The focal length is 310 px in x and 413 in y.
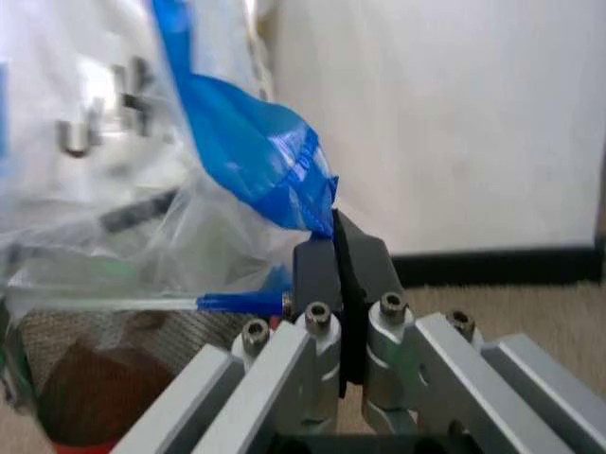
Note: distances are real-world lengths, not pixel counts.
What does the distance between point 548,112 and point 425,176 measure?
0.544 feet

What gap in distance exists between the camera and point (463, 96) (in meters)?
0.43

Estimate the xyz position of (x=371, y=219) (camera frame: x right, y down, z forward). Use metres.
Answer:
(0.120, -0.013, 0.519)

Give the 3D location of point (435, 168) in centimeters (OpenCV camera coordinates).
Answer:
(20.6, -7.1, 46.9)

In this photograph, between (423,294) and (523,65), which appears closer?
(523,65)

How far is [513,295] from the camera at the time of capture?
1.544 ft

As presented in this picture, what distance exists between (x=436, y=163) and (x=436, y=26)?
143 mm

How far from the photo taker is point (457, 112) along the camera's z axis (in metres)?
0.44

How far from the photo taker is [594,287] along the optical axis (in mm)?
451

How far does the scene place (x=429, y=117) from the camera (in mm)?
451

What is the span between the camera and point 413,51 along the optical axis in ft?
1.42

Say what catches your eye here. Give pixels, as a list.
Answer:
- garbage bag (248, 157)

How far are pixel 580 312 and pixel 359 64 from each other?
1.330 feet

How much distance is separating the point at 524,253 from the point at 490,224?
0.195ft

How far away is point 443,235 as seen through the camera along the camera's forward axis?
1.621ft

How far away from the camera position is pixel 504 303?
1.523ft

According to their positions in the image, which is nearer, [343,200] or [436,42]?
[436,42]
